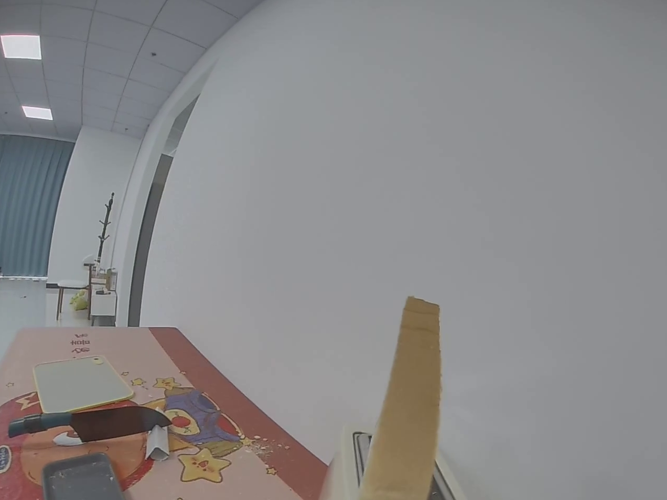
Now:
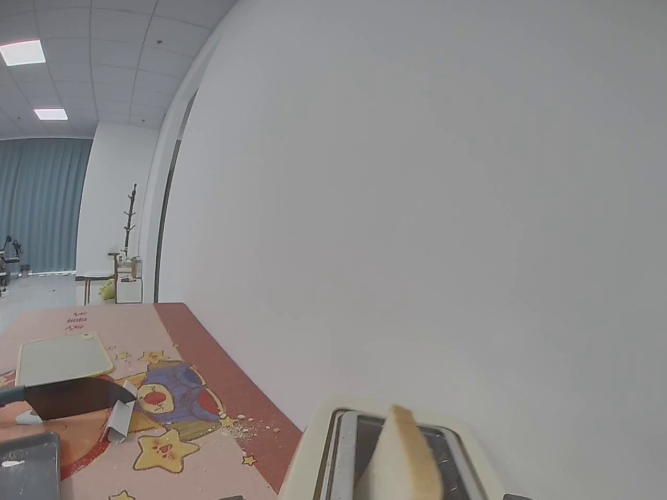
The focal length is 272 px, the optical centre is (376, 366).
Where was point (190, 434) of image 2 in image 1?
[220, 452]
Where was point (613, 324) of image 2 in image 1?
[518, 383]
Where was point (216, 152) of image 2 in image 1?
[217, 191]
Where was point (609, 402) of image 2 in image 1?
[516, 427]
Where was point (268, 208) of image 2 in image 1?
[277, 265]
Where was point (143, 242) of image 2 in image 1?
[119, 254]
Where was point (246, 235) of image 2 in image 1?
[254, 282]
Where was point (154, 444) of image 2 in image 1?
[193, 461]
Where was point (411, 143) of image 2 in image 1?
[401, 247]
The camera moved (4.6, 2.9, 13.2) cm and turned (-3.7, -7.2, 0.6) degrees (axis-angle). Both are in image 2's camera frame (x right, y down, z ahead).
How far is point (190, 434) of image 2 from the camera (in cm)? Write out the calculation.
Same point in image 1: (220, 452)
Lens distortion: too large to triangulate
Depth by eye ≈ 32.9 cm
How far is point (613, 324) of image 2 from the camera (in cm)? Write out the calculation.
Same point in image 1: (518, 383)
Lens distortion: too large to triangulate
Depth by eye ≈ 14.8 cm
